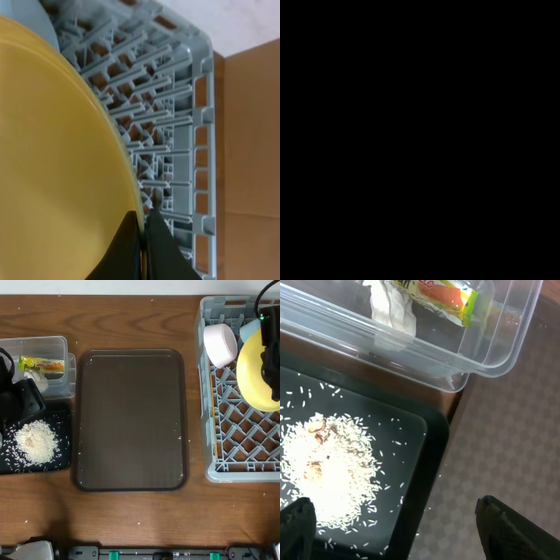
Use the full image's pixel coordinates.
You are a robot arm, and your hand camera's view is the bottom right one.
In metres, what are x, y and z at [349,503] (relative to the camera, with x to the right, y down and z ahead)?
(-0.074, 0.088, 0.259)

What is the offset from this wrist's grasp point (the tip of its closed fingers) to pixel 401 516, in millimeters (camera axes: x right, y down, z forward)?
(-9, 72, 180)

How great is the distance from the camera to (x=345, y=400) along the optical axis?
0.844 ft

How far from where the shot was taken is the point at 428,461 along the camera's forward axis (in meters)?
0.27

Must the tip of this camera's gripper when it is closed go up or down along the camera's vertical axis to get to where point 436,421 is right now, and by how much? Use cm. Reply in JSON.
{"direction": "up", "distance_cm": 3.3}

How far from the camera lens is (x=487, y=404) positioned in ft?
0.99

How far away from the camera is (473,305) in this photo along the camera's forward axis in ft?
0.91

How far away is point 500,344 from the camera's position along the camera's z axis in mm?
212

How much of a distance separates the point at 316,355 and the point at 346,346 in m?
0.03

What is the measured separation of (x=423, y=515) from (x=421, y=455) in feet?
0.22

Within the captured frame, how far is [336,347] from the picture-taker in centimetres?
25.0

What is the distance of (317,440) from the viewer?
247 mm

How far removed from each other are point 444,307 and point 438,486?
190 millimetres

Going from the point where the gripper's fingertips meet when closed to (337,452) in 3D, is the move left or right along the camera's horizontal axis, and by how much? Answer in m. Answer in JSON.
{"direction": "left", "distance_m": 0.073}

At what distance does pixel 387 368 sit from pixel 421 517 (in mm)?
168

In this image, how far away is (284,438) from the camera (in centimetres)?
24.1

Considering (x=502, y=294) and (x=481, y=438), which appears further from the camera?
(x=481, y=438)

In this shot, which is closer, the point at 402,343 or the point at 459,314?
the point at 402,343

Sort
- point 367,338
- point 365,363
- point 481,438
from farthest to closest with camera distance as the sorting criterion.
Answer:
point 481,438 > point 365,363 > point 367,338

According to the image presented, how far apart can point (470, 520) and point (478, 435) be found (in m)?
0.10

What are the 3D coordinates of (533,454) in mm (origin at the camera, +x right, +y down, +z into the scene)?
(136, 42, 318)

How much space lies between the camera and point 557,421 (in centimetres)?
32.6

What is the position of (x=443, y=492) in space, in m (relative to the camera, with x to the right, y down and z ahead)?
(0.026, 0.082, 0.288)

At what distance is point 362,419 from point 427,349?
10.6cm

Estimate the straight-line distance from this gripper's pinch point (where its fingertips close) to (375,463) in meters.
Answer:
0.18

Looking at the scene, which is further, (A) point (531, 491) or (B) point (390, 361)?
(A) point (531, 491)

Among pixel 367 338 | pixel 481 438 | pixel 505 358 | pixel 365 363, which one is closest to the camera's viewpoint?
pixel 505 358
